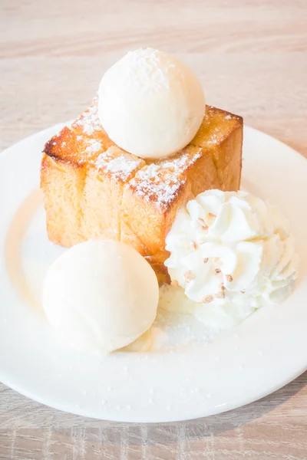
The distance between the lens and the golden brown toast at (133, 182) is 0.460m.
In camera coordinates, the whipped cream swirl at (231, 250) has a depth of 0.447m.
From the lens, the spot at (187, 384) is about 0.419m away.
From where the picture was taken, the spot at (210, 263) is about 0.453m away.
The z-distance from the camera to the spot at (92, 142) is 0.483m.
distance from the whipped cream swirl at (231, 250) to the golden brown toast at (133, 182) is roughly 0.065m
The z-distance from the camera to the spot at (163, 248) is 0.469m.
